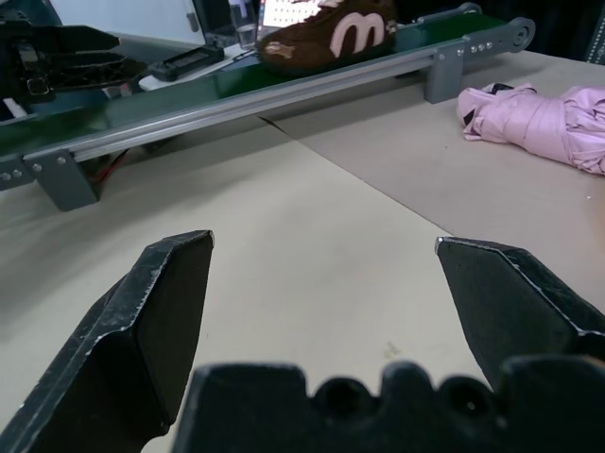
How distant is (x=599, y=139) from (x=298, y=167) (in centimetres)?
25.9

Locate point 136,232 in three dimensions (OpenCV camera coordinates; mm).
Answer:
(-151, 7, 354)

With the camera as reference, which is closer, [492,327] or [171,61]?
[492,327]

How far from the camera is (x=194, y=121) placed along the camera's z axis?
39.9 centimetres

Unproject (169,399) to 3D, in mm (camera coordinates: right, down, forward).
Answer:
(-23, 32, 67)

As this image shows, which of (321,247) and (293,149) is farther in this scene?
(293,149)

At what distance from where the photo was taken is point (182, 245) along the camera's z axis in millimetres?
81

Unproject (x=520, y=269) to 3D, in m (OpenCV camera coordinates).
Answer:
(0.043, 0.009, 0.072)

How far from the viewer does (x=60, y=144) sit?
37.4 centimetres

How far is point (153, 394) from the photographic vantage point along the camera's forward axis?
0.06m

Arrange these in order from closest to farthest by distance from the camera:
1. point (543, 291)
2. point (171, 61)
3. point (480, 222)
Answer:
1. point (543, 291)
2. point (480, 222)
3. point (171, 61)

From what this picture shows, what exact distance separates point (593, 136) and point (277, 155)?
11.33 inches

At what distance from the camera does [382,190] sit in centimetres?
34.1

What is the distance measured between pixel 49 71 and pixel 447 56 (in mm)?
419

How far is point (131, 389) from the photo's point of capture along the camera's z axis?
0.06 meters

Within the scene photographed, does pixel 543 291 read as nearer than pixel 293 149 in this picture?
Yes

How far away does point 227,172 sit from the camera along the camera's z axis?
41.3cm

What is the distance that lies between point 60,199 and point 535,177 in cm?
46.3

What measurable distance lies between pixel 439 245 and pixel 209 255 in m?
0.06

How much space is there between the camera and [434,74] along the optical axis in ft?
1.47

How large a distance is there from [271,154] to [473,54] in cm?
27.1

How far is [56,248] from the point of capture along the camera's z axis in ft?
1.17

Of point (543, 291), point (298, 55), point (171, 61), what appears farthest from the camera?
point (171, 61)
